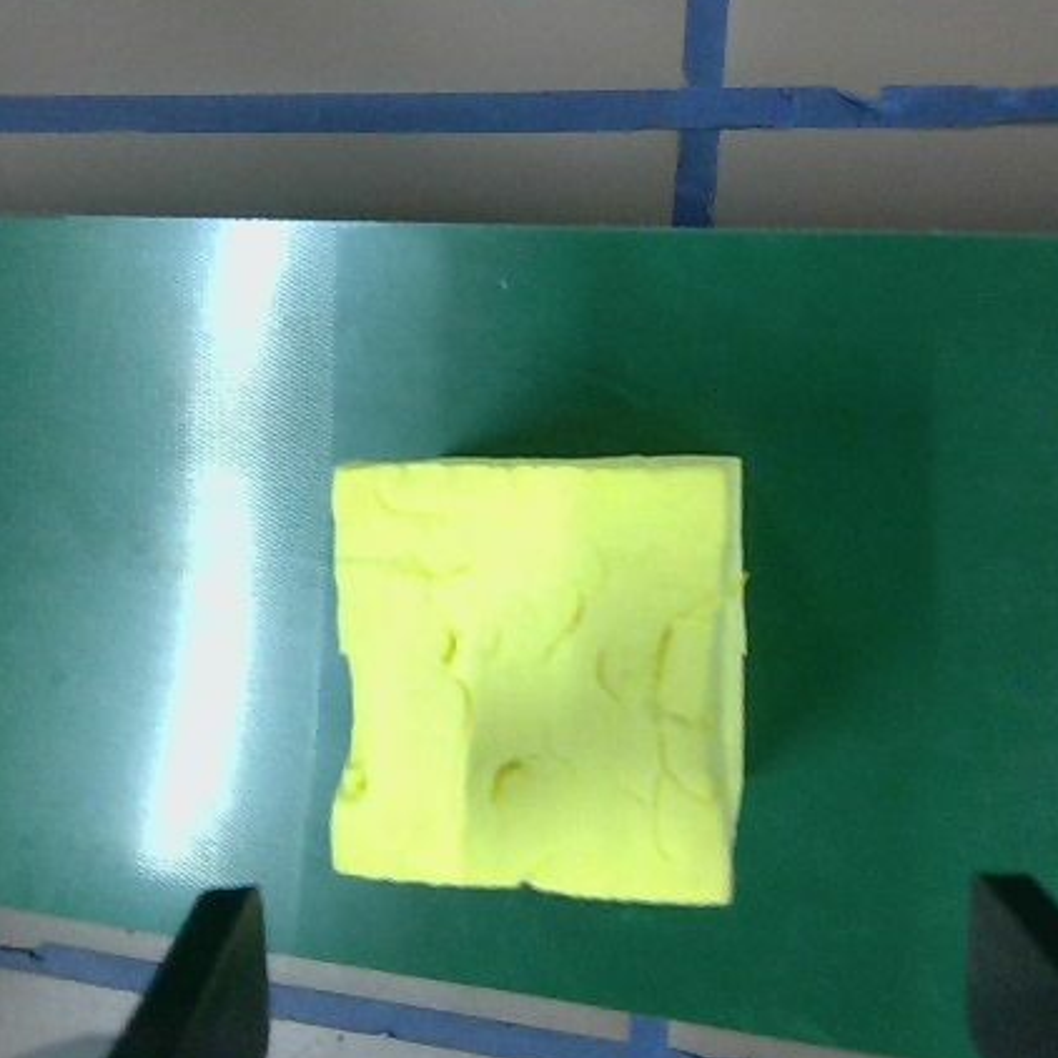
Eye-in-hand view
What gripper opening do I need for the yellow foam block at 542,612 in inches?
2.4

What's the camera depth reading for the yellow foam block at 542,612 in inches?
7.0

